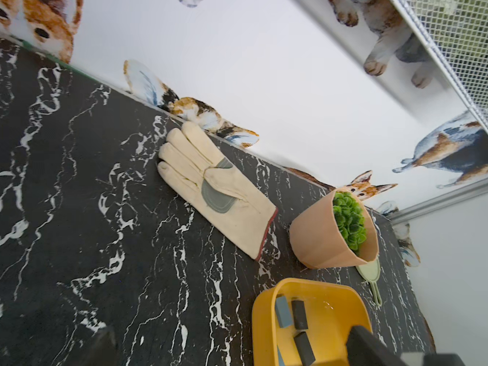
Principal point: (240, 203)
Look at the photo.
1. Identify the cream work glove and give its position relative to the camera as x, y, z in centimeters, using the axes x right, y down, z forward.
(-6.5, -5.0, 42.4)
